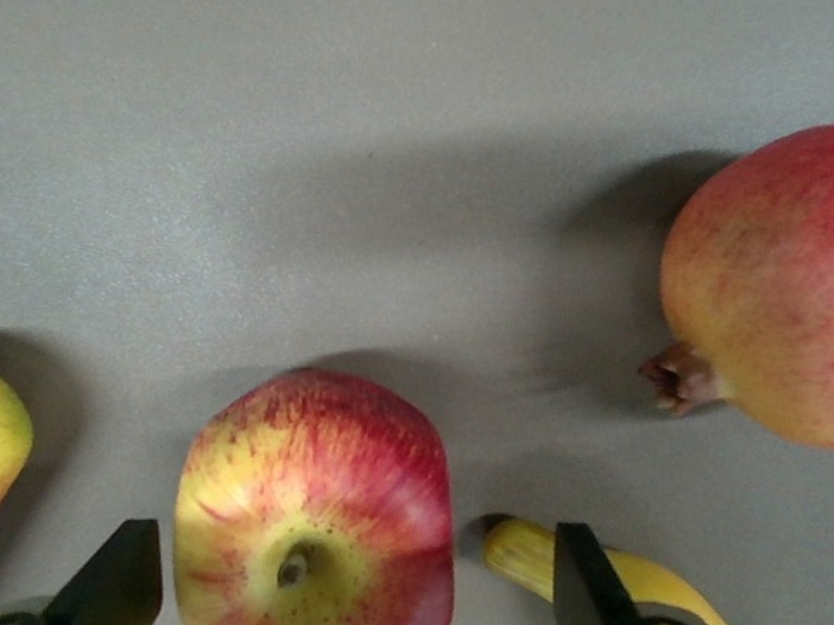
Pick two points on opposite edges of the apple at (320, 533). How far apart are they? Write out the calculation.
True span ≈ 5.8 cm
Opposite edges: (175, 533), (451, 533)
Apparent span = 451 - 175 = 276 px
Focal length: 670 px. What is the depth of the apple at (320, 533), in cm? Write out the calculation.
Distance from the camera = focal length × true span / apparent span = 670 × 5.8 / 276 = 14.1 cm
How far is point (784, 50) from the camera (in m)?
0.189
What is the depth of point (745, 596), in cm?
20.8
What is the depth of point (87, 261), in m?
0.194
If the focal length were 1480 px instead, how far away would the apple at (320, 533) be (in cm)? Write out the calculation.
Distance from the camera = focal length × true span / apparent span = 1480 × 5.8 / 276 = 31.1 cm
